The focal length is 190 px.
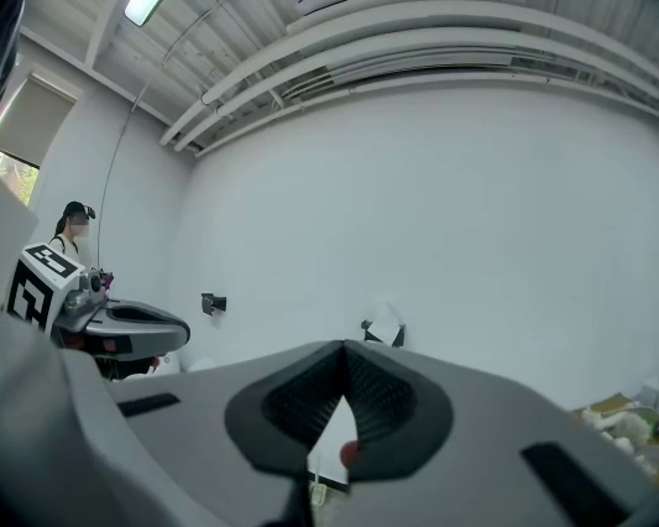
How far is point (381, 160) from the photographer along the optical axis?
32.71 inches

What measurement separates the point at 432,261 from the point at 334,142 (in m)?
0.856

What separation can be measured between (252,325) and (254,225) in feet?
2.005

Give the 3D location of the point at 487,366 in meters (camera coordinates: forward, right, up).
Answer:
(0.529, 0.595, -0.413)

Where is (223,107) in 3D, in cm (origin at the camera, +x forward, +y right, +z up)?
(106.6, -85.0, 118.1)

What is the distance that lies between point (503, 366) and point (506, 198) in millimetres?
688

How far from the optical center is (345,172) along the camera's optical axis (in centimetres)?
90.9

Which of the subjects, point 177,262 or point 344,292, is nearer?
point 344,292

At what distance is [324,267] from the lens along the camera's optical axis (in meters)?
0.886

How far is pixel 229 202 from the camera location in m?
1.312

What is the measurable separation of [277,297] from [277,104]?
139.1 centimetres

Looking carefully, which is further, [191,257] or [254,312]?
[191,257]

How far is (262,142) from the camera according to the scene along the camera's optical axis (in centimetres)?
126.8

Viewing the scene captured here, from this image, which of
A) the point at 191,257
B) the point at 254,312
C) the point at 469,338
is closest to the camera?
the point at 469,338

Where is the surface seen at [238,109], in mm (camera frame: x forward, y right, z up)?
(1454, -966, 1537)

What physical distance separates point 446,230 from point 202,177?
86.05 inches

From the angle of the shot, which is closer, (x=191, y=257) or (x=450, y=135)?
(x=450, y=135)

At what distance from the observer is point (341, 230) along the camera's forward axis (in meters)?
0.874

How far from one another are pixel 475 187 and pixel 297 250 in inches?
35.49

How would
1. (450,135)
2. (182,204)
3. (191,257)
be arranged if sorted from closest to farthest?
(450,135), (191,257), (182,204)

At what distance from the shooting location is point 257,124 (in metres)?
1.235

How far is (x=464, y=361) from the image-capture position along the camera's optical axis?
0.574 m

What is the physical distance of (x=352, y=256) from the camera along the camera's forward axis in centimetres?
83.2
